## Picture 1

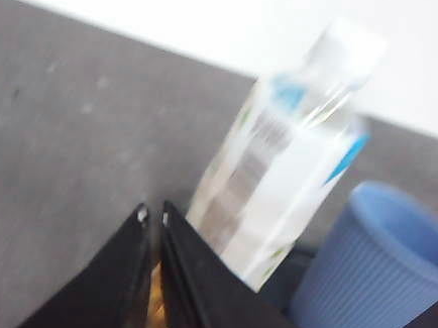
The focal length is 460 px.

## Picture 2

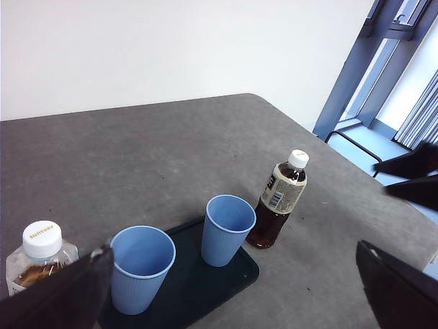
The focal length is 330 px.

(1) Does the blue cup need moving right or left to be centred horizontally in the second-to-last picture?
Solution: left
